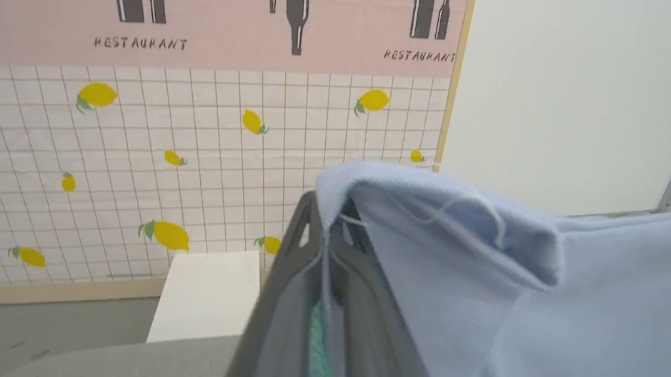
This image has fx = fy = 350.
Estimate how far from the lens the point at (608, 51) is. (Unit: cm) 110.6 centimeters
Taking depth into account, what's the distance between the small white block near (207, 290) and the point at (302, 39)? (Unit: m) 0.608 meters
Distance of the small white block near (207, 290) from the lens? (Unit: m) 0.807 meters
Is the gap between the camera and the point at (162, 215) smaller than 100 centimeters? yes
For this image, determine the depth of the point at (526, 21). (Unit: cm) 100.2 centimeters
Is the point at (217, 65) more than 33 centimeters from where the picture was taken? yes
